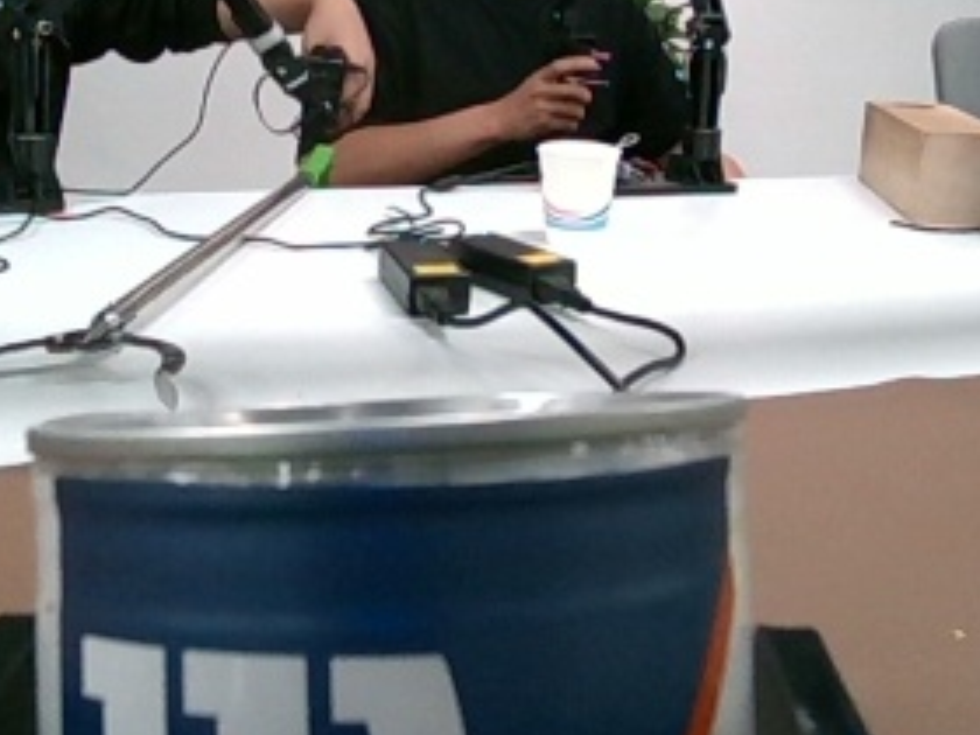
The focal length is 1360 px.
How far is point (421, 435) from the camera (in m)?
0.121
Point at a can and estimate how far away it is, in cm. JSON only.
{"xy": [400, 677], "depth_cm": 11.8}
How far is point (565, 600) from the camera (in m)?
0.123
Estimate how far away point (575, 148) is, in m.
1.210
